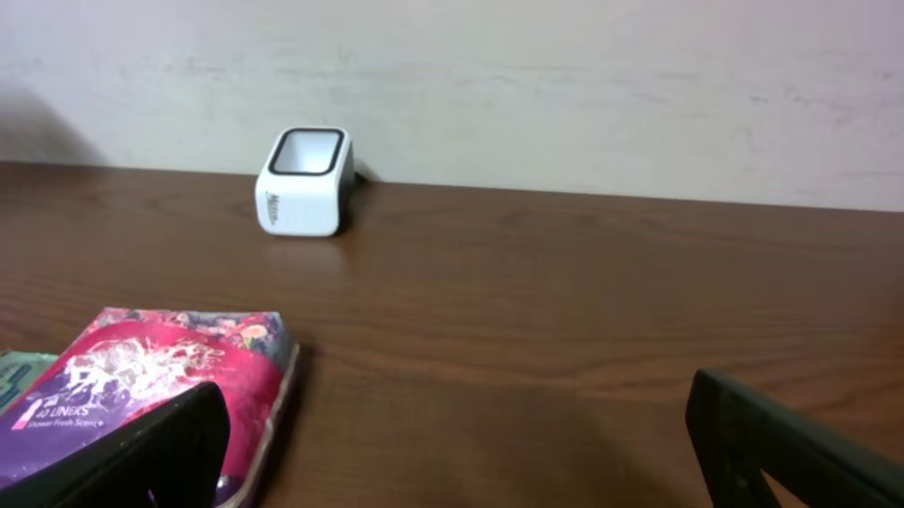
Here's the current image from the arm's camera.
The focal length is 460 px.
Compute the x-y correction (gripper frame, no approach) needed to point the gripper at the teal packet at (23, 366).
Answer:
26.3 centimetres left, 11.0 centimetres down
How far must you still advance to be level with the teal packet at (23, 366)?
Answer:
15.2 centimetres
